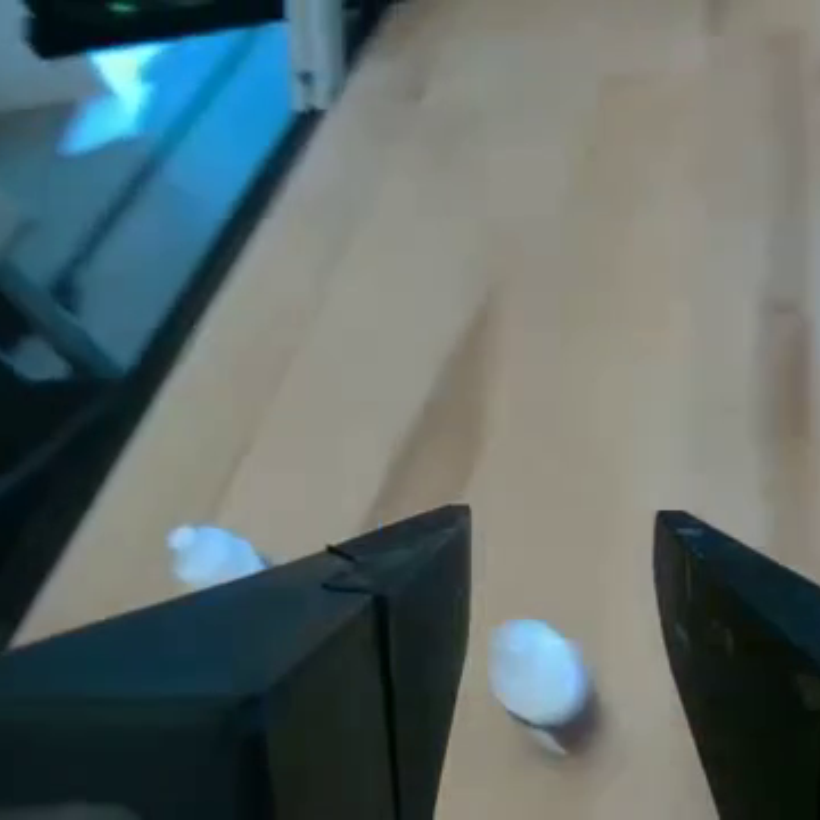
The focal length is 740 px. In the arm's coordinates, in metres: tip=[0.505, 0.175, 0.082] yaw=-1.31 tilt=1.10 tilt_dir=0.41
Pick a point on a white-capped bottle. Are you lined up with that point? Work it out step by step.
White-capped bottle: pixel (536, 675)
Where the gripper would land if it went straight down: (644, 715)
Gap right in the picture ≈ -0.016 m
Gap up in the picture ≈ -0.003 m
Picture right, in the arm's axes = (cos(yaw), sin(yaw)) = (cos(-1.31), sin(-1.31)) = (0.258, -0.966)
Picture up, in the arm's axes = (-sin(yaw), cos(yaw)) = (0.966, 0.258)
Move = gap right × picture right + gap up × picture up = -0.016 × (0.258, -0.966) + (-0.003) × (0.966, 0.258) = (-0.007, 0.015) m
Target = tip + move = (0.505, 0.175) + (-0.007, 0.015) = (0.498, 0.190) m
Distance to move = √((-0.007)² + 0.015²) = 0.017 m
Lined up (within 0.02 m)? 0.017 < 0.02, so yes
